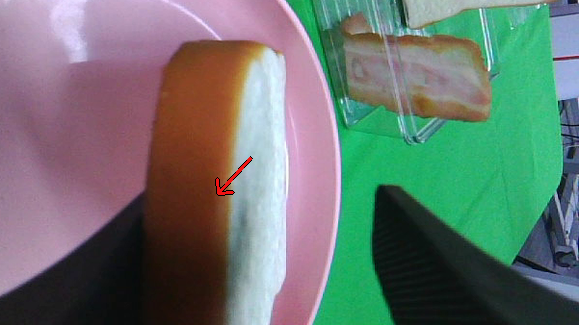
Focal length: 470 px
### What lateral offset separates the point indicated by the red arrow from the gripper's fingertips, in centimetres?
Taken left-right from the claw, the point indicated by the red arrow is located 0.9 cm to the left.

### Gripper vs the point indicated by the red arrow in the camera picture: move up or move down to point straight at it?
For pointing at the point indicated by the red arrow, the required shift in the wrist image is up.

